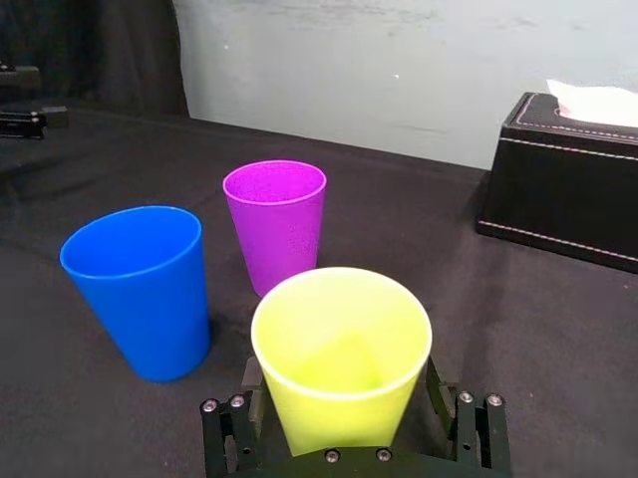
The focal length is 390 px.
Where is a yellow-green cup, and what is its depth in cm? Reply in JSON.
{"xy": [342, 334], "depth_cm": 17.3}
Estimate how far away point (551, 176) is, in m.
0.288
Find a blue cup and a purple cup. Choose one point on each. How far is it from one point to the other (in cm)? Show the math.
Blue cup: at (134, 261), depth ≈ 22.1 cm
Purple cup: at (275, 249), depth ≈ 23.6 cm
Offset across the image ≈ 7.9 cm
Depth offset = 23.6 - 22.1 = 1.5 cm
Distance = sqrt(offset across the image^2 + depth offset^2) = sqrt(7.9^2 + 1.5^2) = 8.0 cm
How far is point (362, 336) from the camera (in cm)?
17.2
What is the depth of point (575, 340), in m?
0.239
